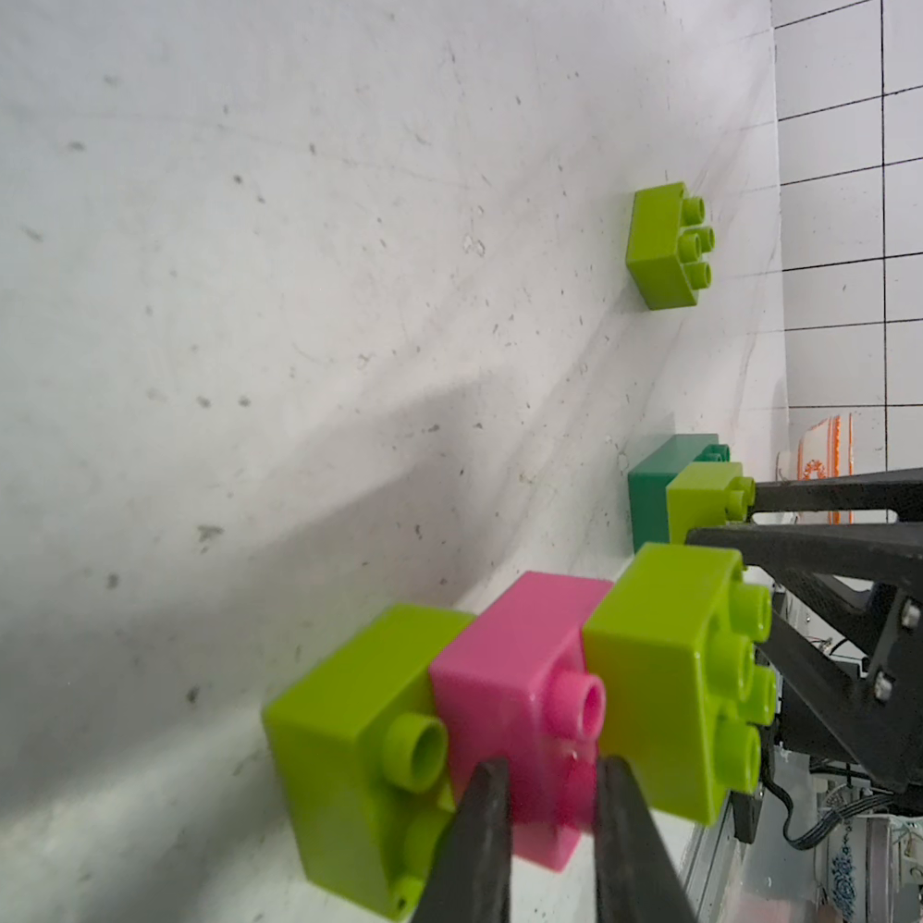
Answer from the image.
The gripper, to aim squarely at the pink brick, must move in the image up.
